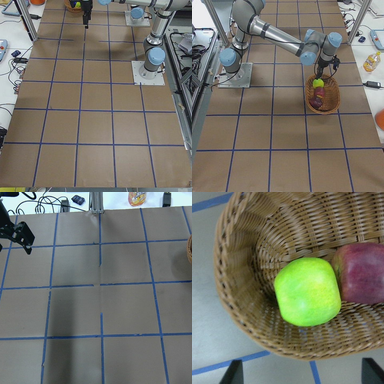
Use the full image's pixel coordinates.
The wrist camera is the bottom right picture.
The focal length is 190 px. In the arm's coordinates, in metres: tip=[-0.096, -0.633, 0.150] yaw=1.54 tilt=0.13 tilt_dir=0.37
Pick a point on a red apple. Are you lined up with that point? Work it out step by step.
Red apple: at (367, 274)
Going straight down, the gripper lands at: (293, 327)
Offset right in the picture ≈ 0.081 m
Offset up in the picture ≈ 0.066 m
Picture right, in the arm's axes = (cos(yaw), sin(yaw)) = (cos(1.54), sin(1.54)) = (0.031, 1.000)
Picture up, in the arm's axes = (-sin(yaw), cos(yaw)) = (-1.000, 0.031)
Move = offset right * picture right + offset up * picture up = 0.081 * (0.031, 1.000) + 0.066 * (-1.000, 0.031) = (-0.063, 0.083) m
Goal = tip + move = (-0.096, -0.633) + (-0.063, 0.083) = (-0.159, -0.550) m
Distance to move = sqrt((-0.063)^2 + 0.083^2) = 0.104 m
Lined up (within 0.02 m)? 0.104 >= 0.02, so no
